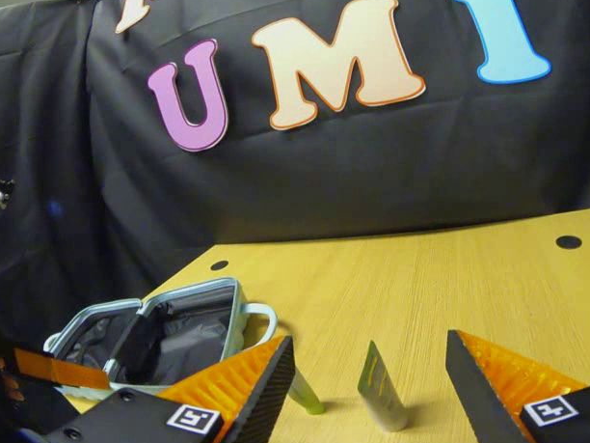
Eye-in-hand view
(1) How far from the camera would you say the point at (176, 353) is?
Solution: about 50.9 centimetres
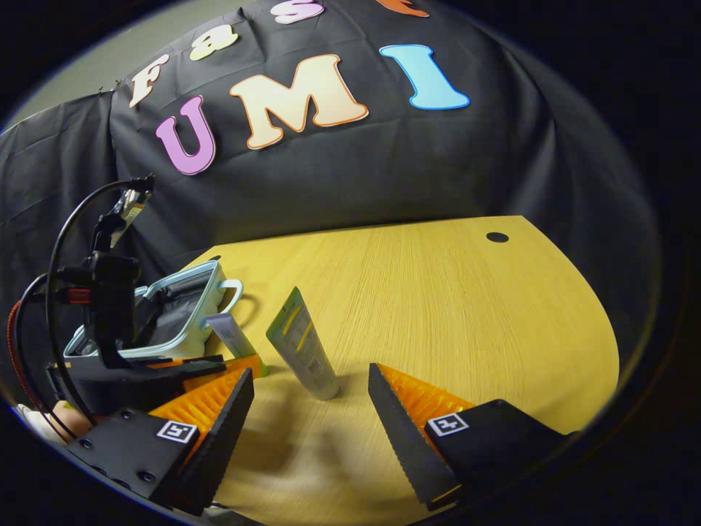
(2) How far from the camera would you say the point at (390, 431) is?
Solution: about 9.2 centimetres
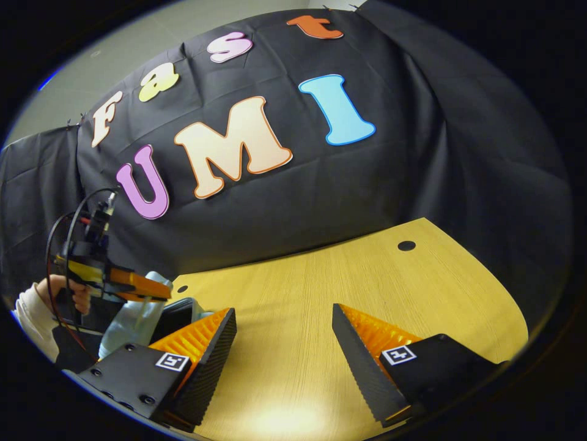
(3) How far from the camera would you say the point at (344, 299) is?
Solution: about 44.7 centimetres
